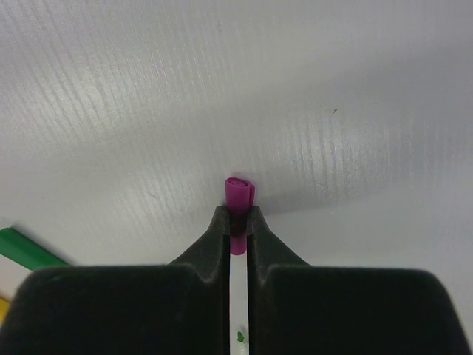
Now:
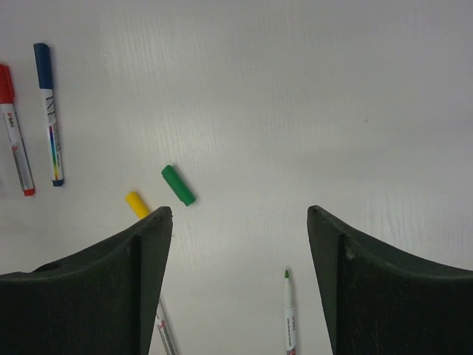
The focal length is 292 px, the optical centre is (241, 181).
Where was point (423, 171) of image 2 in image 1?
[423, 179]
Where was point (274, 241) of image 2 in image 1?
hidden
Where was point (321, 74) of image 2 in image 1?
[245, 30]
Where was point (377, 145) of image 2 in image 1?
[355, 149]
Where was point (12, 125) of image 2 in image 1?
out of view
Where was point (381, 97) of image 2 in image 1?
[360, 65]
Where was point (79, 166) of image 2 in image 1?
out of view
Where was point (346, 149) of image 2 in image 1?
[307, 161]
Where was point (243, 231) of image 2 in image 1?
hidden
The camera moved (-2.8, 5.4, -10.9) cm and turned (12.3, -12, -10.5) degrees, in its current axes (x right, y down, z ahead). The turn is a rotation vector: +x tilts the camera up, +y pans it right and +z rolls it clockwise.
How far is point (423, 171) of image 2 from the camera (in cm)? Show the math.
Match in image 1: (423, 179)
Lens distortion: small
Corrected for the turn = (423, 179) rotated by (-12.3, 12, 10.5) degrees = (522, 296)
Shift in y = 296 - 171 = 125 px
Pixels from centre = 296 - 181 = 115 px
Depth = (focal length · move down - pixels from centre · move ahead) / shift = (292 · 5.4 - 115 · (-10.9)) / 125 = (1576.8 - (-1253.5)) / 125 = 2830.3 / 125 = 22.6 cm
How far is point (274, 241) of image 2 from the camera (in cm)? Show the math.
Match in image 1: hidden, so can't triangulate
Depth by eye ≈ 26.8 cm
